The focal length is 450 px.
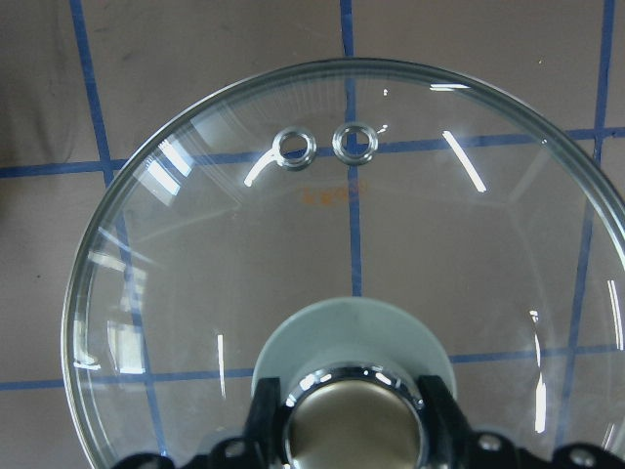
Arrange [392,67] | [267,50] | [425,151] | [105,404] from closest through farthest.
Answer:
1. [392,67]
2. [105,404]
3. [425,151]
4. [267,50]

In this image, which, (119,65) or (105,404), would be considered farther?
(119,65)

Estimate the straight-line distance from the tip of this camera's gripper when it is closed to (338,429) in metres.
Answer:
0.027

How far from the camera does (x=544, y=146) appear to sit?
7.80 inches

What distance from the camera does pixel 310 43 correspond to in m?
0.409

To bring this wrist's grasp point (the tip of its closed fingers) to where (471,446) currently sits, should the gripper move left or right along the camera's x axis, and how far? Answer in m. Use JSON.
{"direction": "right", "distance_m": 0.026}

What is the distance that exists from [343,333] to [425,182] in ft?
0.908

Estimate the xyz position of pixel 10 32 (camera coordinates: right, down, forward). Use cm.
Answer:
(-27.7, -17.8, 40.2)

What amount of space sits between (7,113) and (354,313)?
0.424m

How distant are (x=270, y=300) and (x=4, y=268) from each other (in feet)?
0.922

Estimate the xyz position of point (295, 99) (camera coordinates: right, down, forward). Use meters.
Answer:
(-0.011, -0.060, 0.206)

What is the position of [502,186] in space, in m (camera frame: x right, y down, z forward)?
(0.157, -0.039, 0.386)

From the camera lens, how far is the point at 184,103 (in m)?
0.423

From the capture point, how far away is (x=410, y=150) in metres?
0.385

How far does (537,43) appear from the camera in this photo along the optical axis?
411 mm

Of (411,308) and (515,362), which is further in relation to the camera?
(411,308)

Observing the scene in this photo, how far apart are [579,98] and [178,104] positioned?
0.379 metres

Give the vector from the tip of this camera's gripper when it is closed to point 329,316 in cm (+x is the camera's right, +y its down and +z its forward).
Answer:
(-0.7, -2.9, 0.4)

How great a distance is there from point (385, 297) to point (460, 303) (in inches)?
2.93

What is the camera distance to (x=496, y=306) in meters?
0.433

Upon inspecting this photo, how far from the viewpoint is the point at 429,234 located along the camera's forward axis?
440mm

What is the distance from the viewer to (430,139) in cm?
37.1

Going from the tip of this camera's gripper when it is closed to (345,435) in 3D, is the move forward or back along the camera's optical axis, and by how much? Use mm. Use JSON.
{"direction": "back", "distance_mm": 27}

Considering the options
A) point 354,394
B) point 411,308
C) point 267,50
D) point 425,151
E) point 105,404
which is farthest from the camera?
point 411,308

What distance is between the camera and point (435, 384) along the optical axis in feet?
0.467

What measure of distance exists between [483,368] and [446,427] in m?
0.332
